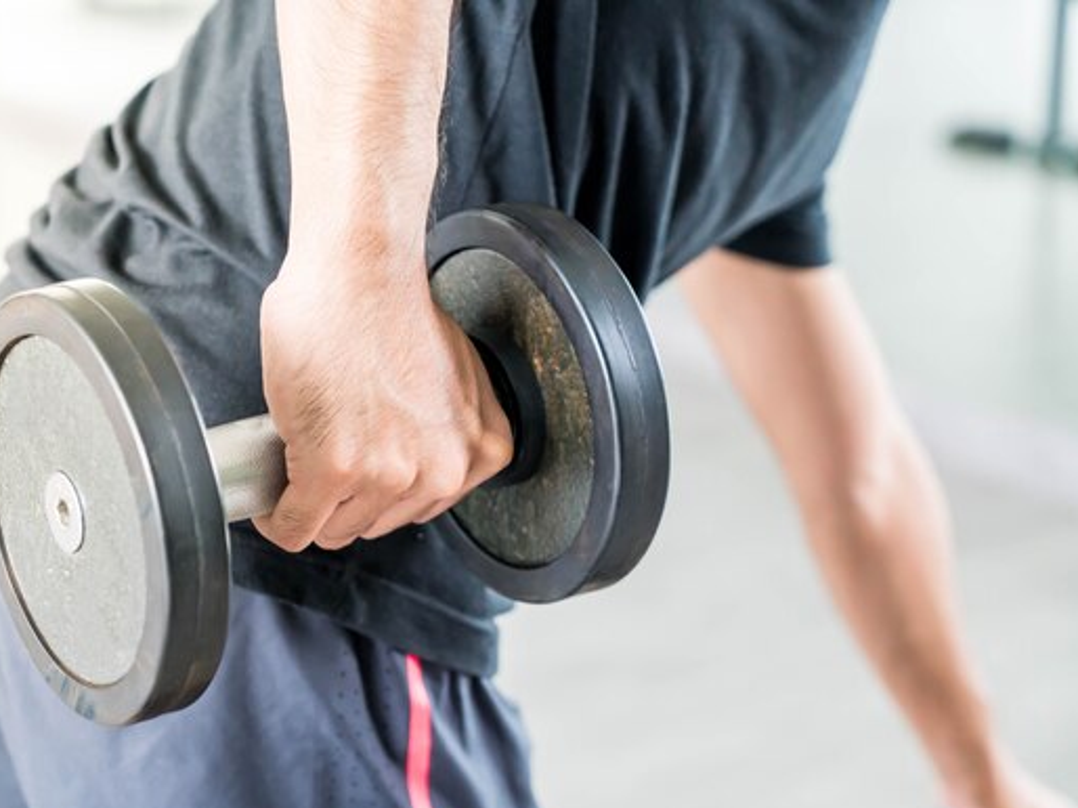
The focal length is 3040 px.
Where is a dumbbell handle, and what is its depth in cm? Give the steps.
Location: (267, 450)
Endpoints: (221, 475), (540, 399)
Size in pixels = sqrt((540 - 221)**2 + (475 - 399)**2) = 328 px
Physical size ~ 12.3 cm
Depth = focal length * physical size / size in pixels = 3040 * 12.3 / 328 = 114.0 cm
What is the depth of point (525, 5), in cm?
120.9
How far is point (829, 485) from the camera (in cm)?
154.4
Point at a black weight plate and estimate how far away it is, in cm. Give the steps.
Location: (114, 483)
Endpoints: (55, 286), (147, 714)
Size in pixels = sqrt((147 - 55)**2 + (714 - 286)**2) = 438 px
Physical size ~ 15.9 cm
Depth = focal length * physical size / size in pixels = 3040 * 15.9 / 438 = 110.4 cm
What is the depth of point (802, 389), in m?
1.529
